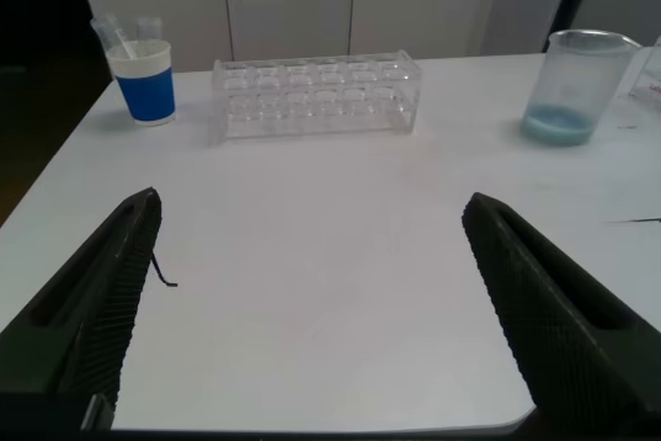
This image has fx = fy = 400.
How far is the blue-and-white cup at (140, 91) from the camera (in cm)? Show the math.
Physical span ≈ 10.4 cm
Edge pixels: (137, 40), (143, 125)
Span in pixels = √((143 - 137)² + (125 - 40)²) = 85 px
Depth = focal length · physical span / span in pixels = 400 · 10.4 / 85 = 48.9 cm
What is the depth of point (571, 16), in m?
1.512
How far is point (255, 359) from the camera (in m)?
0.267
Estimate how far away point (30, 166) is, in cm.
188.3
